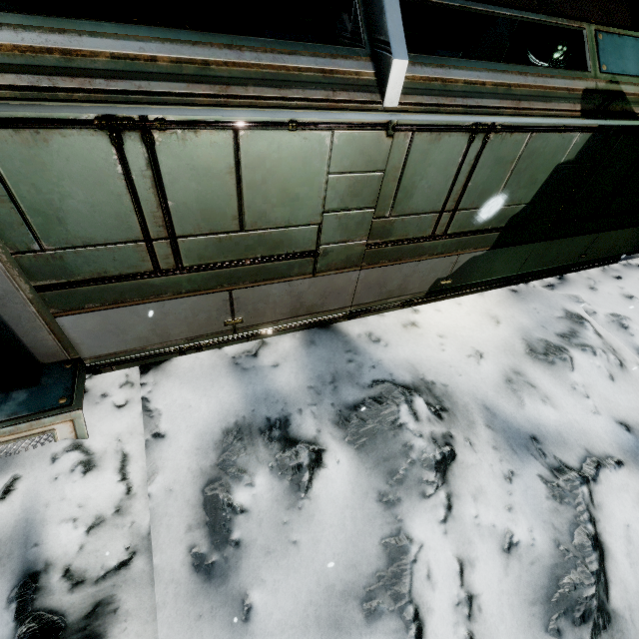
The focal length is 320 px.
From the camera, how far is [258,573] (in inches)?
119

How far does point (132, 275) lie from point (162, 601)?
124 inches

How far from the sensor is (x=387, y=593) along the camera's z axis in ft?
9.37

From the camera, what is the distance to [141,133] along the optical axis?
8.25 feet

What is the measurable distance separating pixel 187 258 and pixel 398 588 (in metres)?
3.76

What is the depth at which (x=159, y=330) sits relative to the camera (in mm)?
3959

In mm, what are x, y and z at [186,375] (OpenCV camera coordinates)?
(-1770, 749, 4242)

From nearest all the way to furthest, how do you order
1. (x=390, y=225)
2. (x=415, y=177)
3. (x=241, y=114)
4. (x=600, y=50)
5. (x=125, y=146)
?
1. (x=125, y=146)
2. (x=241, y=114)
3. (x=415, y=177)
4. (x=390, y=225)
5. (x=600, y=50)

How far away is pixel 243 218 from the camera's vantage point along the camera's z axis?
333 centimetres

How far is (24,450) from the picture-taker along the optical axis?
11.1 ft

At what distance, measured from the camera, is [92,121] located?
2.36 m

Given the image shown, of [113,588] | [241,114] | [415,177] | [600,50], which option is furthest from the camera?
[600,50]

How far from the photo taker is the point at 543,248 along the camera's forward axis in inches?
233

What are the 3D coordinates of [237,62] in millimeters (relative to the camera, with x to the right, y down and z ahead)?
(-736, -2296, 2854)

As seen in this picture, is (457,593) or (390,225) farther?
(390,225)

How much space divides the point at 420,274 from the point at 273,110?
10.6ft

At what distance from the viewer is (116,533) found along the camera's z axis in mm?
3152

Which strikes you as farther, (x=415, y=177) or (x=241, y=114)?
(x=415, y=177)

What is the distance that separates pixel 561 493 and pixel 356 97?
4788 mm

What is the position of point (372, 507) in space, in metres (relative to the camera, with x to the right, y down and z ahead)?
(0.55, 1.93, 3.28)

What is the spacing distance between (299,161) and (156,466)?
3641mm

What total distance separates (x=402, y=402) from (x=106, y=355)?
11.9 ft

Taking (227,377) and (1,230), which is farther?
(227,377)
